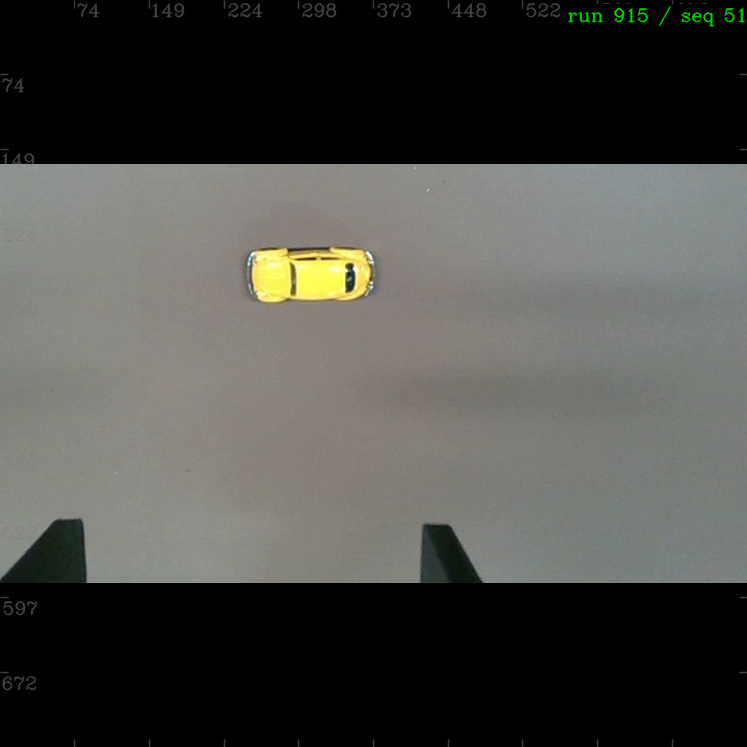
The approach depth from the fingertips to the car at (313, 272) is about 334 mm.
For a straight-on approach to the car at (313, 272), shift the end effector 29 mm to the right and 68 mm up.
